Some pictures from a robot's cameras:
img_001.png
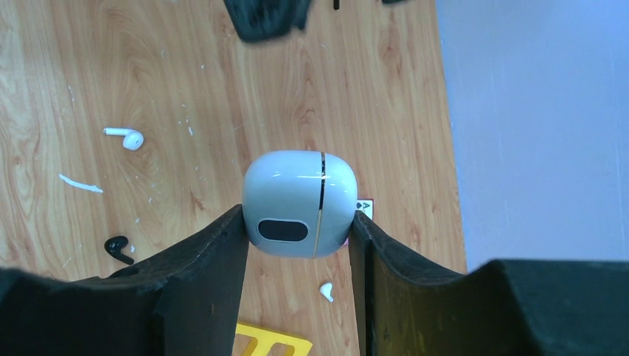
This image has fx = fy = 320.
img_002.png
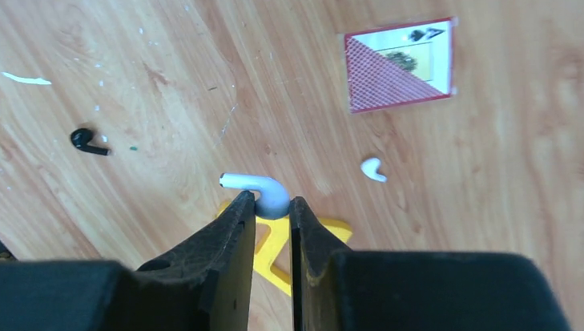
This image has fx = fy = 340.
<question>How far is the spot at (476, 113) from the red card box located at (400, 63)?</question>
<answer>about 10.4 cm</answer>
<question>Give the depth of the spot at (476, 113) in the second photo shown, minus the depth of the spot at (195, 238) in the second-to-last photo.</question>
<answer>22.4 cm</answer>
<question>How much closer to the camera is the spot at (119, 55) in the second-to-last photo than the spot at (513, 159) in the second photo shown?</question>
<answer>5.9 cm</answer>
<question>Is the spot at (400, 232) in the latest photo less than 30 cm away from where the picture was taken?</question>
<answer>no</answer>
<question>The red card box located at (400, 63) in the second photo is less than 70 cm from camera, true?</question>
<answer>yes</answer>
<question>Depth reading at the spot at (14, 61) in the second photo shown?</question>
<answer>about 26.2 cm</answer>
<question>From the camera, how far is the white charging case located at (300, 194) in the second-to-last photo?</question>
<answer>about 11.2 cm</answer>
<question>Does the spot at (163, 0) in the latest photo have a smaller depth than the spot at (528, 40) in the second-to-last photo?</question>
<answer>yes</answer>
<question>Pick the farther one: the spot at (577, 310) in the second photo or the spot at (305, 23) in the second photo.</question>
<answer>the spot at (577, 310) in the second photo</answer>
